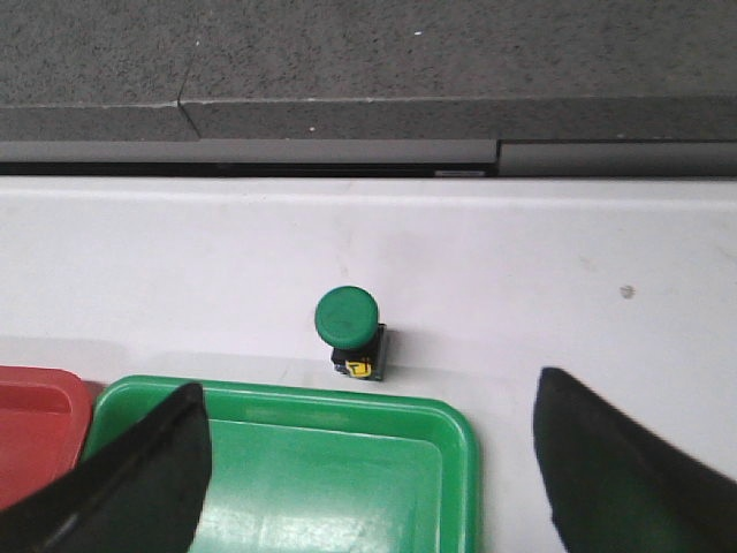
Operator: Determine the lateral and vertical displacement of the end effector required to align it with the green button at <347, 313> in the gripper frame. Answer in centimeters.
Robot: left 1.2 centimeters, down 6.7 centimeters
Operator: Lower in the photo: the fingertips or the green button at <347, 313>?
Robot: the fingertips
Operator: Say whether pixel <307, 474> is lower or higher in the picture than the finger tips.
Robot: lower
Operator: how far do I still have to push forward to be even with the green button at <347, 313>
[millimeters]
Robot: 189 millimeters
